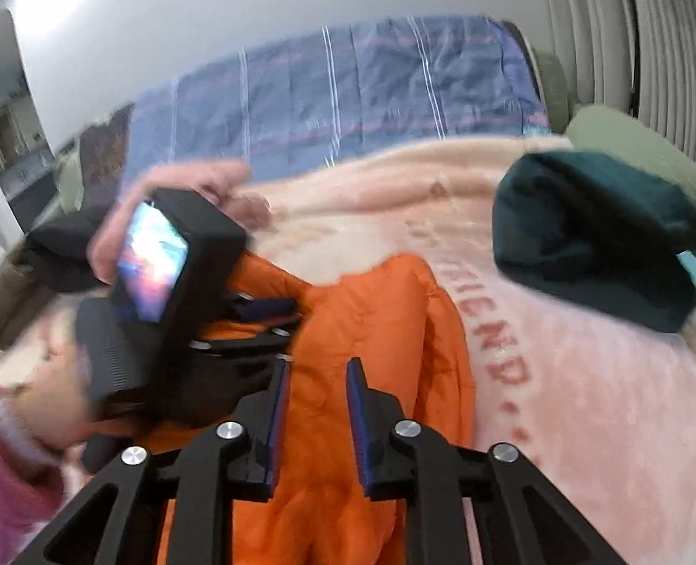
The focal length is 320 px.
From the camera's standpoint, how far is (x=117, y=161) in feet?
3.41

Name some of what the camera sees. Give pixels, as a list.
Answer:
- orange jacket [377,323]
- green pillow [640,145]

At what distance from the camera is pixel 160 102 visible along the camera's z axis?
3.168ft

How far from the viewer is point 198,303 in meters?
0.14

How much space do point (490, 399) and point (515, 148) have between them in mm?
537

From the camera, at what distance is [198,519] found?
4.4 centimetres

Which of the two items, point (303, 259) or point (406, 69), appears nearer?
point (303, 259)

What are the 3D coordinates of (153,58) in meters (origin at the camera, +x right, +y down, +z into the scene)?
(-0.798, -0.965, 0.934)

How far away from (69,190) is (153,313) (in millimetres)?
1711

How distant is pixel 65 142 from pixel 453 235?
74.14 inches

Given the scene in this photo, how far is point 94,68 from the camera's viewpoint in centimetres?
92.9

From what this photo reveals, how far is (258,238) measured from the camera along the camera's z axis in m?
0.43

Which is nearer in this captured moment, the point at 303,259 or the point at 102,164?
the point at 303,259

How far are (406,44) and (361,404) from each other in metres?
1.10

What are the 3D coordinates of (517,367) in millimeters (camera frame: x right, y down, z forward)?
(116, 57, 192)

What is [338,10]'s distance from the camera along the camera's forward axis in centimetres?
84.4

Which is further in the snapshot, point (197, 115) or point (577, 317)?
point (197, 115)

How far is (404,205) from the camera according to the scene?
20.63 inches
